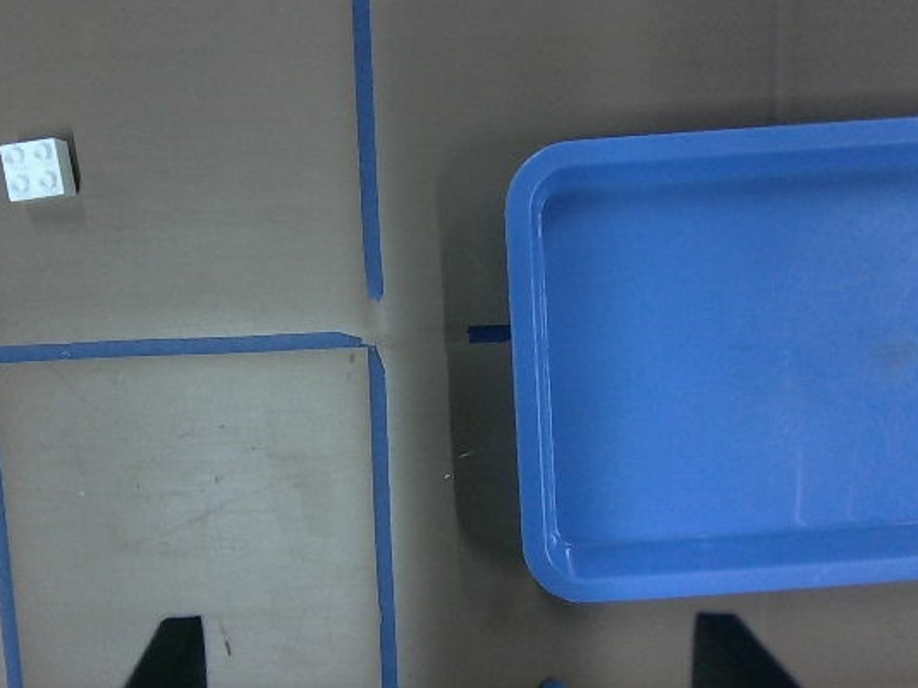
A grasp on the block requires a jaw opening of about 3.8 cm.
Measured from the camera, the blue tray is 47.5 cm away.
